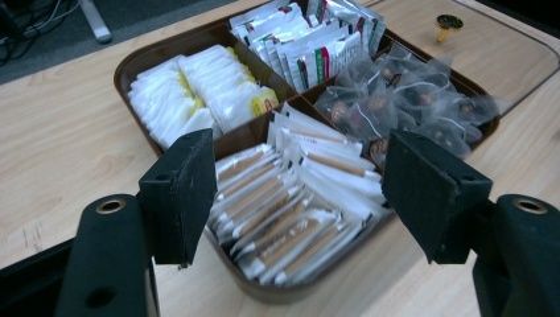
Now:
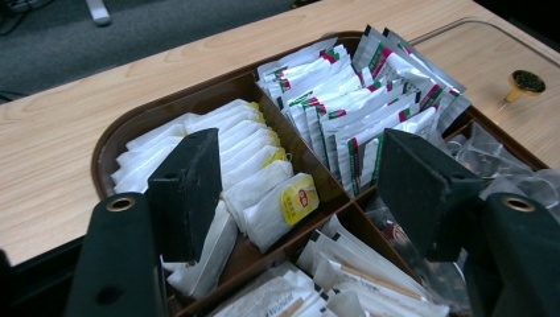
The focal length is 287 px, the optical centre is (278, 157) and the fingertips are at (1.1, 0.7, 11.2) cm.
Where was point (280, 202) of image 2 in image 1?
[250, 107]
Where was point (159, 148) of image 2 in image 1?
[160, 77]
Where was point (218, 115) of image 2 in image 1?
[202, 55]
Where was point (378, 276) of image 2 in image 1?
[316, 134]
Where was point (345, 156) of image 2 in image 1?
[296, 72]
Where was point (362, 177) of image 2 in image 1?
[310, 85]
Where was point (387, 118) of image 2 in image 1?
[327, 44]
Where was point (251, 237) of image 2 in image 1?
[229, 128]
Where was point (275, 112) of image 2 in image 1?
[246, 53]
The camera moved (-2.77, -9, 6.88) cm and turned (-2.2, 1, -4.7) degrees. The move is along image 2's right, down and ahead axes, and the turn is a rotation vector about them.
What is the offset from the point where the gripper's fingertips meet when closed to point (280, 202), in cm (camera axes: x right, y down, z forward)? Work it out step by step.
Match in image 1: (250, 107)
Lens distortion: small
Corrected for the turn = (250, 107) rotated by (2.2, -1, 4.7) degrees = (249, 93)
Parallax in y = 93 - 202 = -109 px
Pixels from centre = 93 - 157 = -64 px
Depth = (focal length · move down - pixels from centre · move ahead) / parallax = (287 · (-9) - (-64) · 6.88) / (-109) = (-2583 - (-440.32)) / (-109) = -2142.68 / (-109) = 19.7 cm
Right of the camera = (x - centre x) · depth / focal length = (280 - 278) · 19.7 / 287 = 0.1 cm
Down from the camera = (y - centre y) · depth / focal length = (202 - 157) · 19.7 / 287 = 3.1 cm
From the fingertips = (right, down, depth) - fingertips = (0.1, 3.1, 19.7) - (1.1, 0.7, 11.2) = (-1.0, 2.4, 8.5) cm
Between the fingers? no
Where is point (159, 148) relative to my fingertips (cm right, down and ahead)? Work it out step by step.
Match in image 1: (160, 77)
Lens distortion: small
Corrected for the turn = (160, 77) rotated by (2.2, -1, 4.7) degrees = (160, 55)
Parallax in y = 55 - 148 = -93 px
Pixels from centre = 55 - 157 = -102 px
Depth = (focal length · move down - pixels from centre · move ahead) / parallax = (287 · (-9) - (-102) · 6.88) / (-93) = (-2583 - (-701.76)) / (-93) = -1881.24 / (-93) = 20.2 cm
Right of the camera = (x - centre x) · depth / focal length = (159 - 278) · 20.2 / 287 = -8.4 cm
Down from the camera = (y - centre y) · depth / focal length = (148 - 157) · 20.2 / 287 = -0.6 cm
From the fingertips = (right, down, depth) - fingertips = (-8.4, -0.6, 20.2) - (1.1, 0.7, 11.2) = (-9.5, -1.3, 9.0) cm
Between the fingers? no
